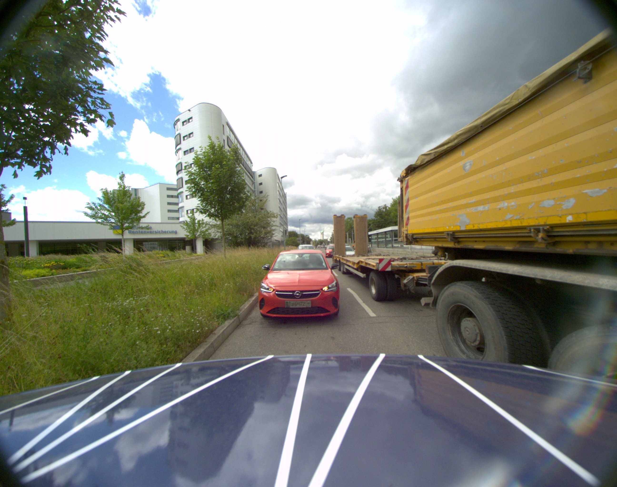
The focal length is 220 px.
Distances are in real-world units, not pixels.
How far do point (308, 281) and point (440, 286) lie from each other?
8.30ft

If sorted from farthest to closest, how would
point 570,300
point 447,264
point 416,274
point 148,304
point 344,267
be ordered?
point 344,267, point 416,274, point 148,304, point 447,264, point 570,300

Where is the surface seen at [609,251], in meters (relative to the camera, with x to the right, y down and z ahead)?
(1.53, 0.03, 1.10)

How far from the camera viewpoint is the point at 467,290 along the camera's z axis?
2.84m

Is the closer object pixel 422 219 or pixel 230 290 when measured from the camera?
pixel 422 219

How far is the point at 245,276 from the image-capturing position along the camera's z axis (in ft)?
24.6

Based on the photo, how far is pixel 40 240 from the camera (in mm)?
29240

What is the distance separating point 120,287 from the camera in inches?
229

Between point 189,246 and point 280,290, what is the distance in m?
40.2

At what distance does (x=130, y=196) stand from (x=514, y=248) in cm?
2146

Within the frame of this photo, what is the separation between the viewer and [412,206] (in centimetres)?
320

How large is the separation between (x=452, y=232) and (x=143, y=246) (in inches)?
2147

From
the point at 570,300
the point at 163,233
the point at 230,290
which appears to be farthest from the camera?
the point at 163,233

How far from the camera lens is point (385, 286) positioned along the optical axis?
212 inches

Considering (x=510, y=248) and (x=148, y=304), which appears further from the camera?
(x=148, y=304)

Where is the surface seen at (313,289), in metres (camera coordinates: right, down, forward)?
(0.07, 0.85, 4.22)

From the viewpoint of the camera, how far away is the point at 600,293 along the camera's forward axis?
1.52 metres

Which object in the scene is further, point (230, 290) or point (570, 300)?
point (230, 290)

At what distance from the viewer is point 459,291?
282 centimetres

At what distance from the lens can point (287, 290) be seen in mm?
4154

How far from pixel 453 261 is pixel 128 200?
21.6 metres

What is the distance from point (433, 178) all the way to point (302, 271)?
5.16 metres

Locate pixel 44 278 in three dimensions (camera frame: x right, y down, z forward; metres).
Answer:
(-12.60, 1.56, 10.30)
